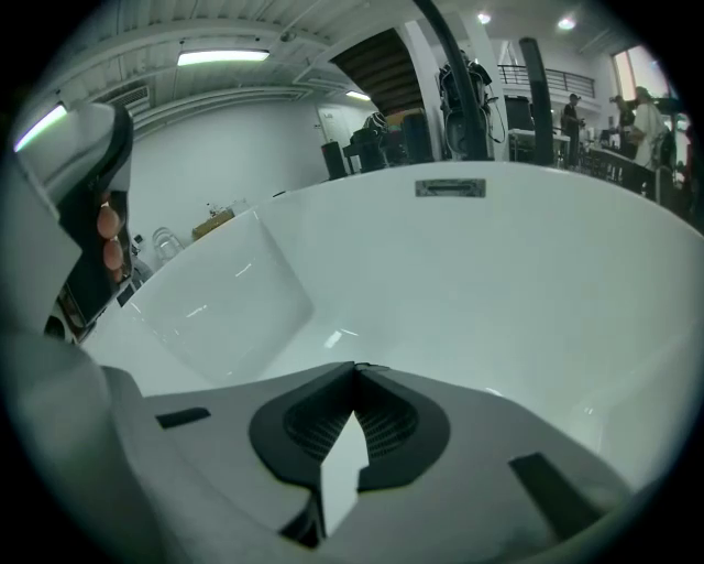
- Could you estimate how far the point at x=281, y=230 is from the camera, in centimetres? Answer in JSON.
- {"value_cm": 58}
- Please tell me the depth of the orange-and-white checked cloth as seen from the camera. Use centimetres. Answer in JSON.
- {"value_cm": null}
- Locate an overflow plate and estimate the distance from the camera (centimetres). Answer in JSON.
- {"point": [449, 188], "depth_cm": 22}
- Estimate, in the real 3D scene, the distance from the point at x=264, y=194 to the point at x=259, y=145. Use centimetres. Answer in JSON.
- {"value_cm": 97}
